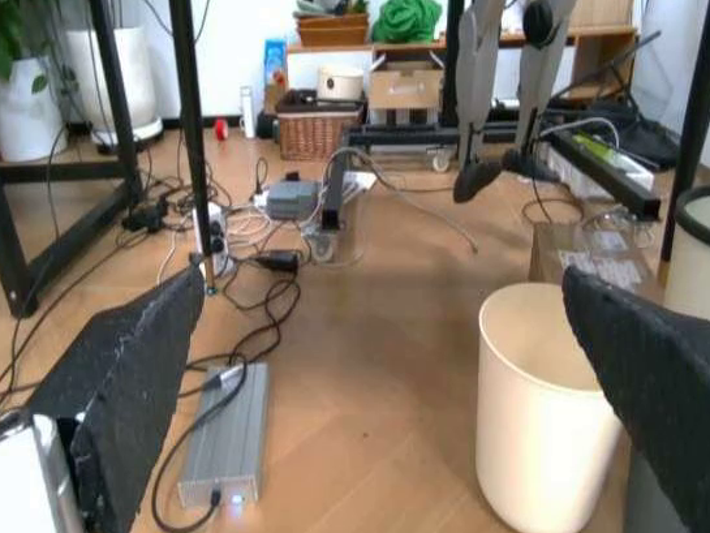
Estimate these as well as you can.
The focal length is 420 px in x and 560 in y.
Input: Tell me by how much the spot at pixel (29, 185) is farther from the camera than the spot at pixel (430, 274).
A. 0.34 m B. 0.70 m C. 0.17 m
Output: B
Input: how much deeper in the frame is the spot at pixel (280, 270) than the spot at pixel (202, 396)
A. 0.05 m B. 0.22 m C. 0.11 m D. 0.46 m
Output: D
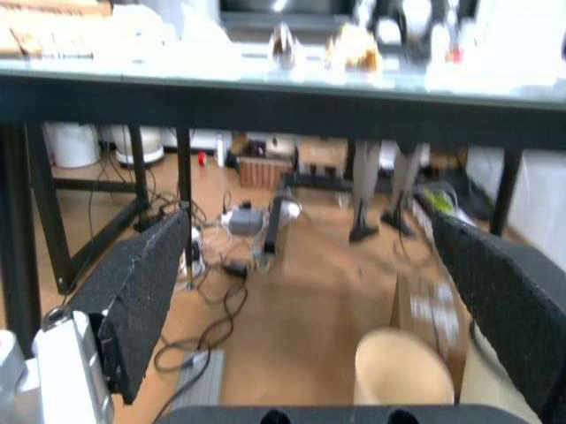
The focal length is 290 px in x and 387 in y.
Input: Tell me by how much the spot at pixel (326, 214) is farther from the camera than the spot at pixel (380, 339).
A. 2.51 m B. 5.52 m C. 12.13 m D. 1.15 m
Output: D
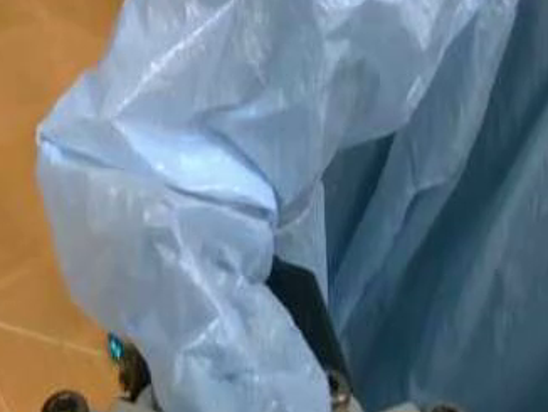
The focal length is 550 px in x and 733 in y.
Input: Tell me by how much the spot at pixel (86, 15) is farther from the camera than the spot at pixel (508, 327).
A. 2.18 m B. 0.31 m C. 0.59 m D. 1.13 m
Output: C
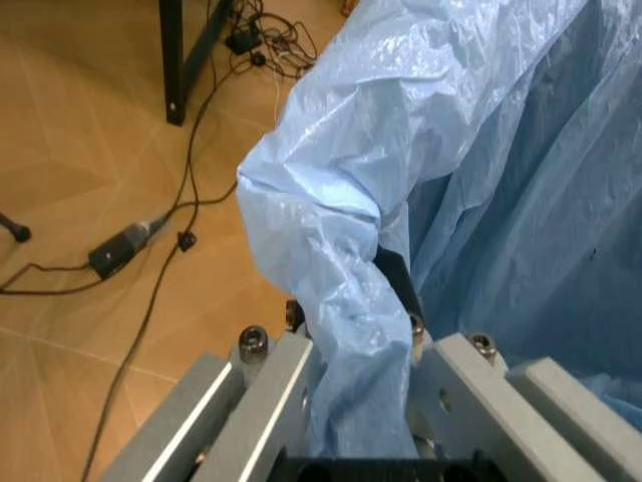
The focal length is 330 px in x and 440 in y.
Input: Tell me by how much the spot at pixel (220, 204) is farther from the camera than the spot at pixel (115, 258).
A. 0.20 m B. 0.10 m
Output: A
